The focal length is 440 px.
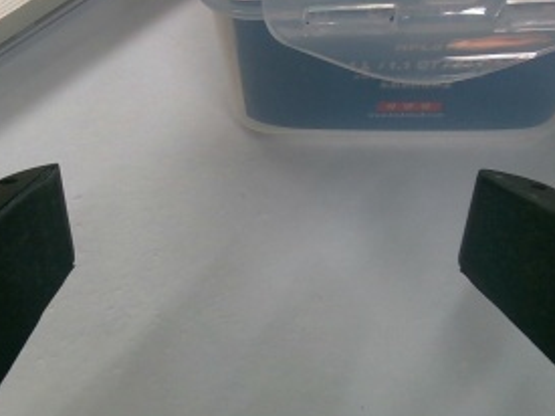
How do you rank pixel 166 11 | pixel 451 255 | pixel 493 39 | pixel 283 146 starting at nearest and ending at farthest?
pixel 493 39 → pixel 451 255 → pixel 283 146 → pixel 166 11

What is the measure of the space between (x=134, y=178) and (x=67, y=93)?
0.056 metres

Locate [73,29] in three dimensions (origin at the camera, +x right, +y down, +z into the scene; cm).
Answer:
(-9.5, -8.3, 19.3)

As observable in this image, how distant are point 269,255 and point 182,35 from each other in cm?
11.1

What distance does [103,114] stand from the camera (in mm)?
167

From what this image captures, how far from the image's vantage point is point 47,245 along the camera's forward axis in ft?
0.268

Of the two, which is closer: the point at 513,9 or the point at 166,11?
the point at 513,9

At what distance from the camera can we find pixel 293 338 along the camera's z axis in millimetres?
124

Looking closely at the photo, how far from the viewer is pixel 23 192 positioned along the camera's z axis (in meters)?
0.076

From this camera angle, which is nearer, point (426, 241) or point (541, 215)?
point (541, 215)

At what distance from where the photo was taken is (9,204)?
0.071 meters

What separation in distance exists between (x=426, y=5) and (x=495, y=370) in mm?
92

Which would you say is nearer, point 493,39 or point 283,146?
point 493,39

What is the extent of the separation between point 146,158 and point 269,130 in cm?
4.6

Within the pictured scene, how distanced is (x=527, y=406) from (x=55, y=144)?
0.170 metres

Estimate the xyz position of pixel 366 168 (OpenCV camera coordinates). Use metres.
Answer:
(0.029, -0.013, 0.151)

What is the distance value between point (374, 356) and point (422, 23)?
3.33 inches

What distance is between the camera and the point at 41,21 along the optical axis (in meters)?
0.190

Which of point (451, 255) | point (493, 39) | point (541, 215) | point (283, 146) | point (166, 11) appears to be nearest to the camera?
point (541, 215)

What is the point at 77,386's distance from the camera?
118 millimetres

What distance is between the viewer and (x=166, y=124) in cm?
16.3

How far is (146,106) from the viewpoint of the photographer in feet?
0.551

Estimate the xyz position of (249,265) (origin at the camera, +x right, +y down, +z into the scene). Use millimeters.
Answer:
(-9, 18, 135)
